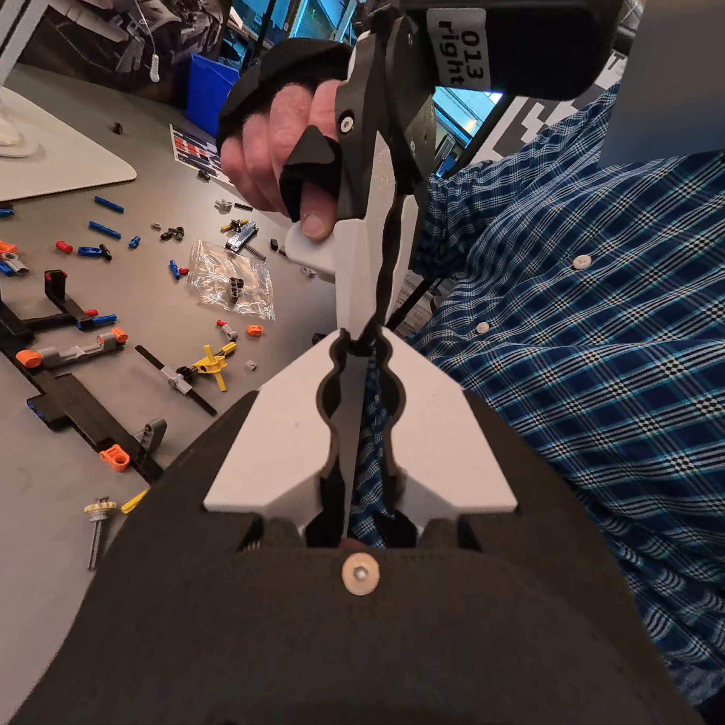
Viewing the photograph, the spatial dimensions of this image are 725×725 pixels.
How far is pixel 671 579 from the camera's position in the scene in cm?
17.3

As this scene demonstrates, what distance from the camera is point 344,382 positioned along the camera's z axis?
13.49 inches

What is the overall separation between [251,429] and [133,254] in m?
0.309

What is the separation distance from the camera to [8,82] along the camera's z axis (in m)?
0.358

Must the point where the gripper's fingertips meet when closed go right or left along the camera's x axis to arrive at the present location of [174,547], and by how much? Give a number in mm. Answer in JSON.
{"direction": "left", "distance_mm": 35}

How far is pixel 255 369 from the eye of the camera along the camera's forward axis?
28.3cm

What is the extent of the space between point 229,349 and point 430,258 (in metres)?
0.282

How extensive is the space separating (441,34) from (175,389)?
263 mm

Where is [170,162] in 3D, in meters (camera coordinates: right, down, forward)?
(-0.286, -0.297, 0.452)

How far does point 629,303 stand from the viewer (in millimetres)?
185

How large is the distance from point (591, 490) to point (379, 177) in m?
0.206

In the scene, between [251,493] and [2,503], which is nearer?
[251,493]

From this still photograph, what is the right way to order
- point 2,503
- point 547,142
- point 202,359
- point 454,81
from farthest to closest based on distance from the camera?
point 547,142
point 202,359
point 454,81
point 2,503

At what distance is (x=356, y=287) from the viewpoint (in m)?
0.146

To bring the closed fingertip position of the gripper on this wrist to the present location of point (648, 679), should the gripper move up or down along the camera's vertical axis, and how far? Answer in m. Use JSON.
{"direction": "down", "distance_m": 0.059}

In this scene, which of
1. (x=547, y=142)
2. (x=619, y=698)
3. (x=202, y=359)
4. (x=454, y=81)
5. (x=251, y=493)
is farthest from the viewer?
(x=547, y=142)

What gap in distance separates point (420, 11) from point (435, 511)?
21.0 cm

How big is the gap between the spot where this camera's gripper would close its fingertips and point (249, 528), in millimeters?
106

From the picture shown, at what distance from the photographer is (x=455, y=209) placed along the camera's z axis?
1.238ft

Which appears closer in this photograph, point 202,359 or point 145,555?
point 145,555

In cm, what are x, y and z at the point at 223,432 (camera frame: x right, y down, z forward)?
(-3.6, 1.8, 8.0)

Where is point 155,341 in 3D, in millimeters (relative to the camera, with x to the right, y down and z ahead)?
(-166, -17, 244)

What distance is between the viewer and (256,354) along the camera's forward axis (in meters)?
0.296

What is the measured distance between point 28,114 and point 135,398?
15.29 inches

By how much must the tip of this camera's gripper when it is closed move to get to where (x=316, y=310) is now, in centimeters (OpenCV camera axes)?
(-6.3, -5.5, 25.9)

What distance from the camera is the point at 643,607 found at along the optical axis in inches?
7.34
